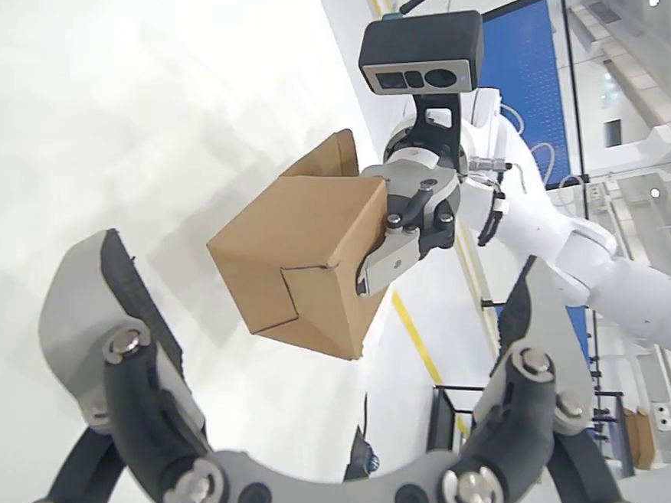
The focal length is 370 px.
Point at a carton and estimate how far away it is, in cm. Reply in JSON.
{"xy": [298, 247], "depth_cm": 18.6}
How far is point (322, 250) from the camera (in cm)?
18.0
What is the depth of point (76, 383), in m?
0.075
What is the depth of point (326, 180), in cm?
23.4
